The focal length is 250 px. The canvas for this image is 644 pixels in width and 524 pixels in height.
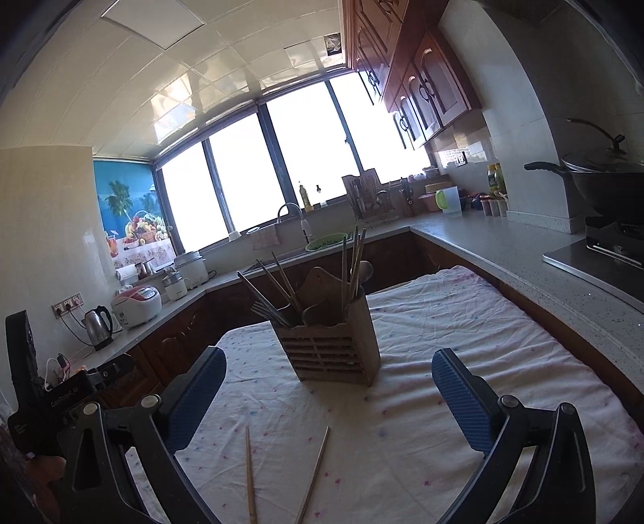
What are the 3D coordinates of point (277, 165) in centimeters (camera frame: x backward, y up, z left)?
(-201.6, 99.0, 44.0)

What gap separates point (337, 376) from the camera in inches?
14.87

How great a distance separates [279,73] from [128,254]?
1.987 meters

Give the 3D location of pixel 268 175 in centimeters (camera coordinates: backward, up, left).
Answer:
(-207.1, 91.1, 53.5)

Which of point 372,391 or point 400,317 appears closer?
point 372,391

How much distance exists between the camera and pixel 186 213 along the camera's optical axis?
2217mm

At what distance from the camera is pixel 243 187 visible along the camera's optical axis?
212.2cm

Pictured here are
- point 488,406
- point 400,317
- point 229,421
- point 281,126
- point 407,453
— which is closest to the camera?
point 488,406

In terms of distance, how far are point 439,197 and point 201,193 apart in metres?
2.133

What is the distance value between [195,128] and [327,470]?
2.794 m

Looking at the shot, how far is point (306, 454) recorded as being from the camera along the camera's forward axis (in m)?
0.256

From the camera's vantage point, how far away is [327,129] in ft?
6.251

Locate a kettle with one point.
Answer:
[97,326]

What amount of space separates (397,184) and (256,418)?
5.653 feet

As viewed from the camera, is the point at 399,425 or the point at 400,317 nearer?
the point at 399,425

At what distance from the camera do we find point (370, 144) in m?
1.903

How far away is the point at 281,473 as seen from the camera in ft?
0.761

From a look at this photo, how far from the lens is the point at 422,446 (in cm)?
21.7

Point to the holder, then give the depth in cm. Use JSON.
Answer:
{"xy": [332, 343], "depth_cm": 35.3}
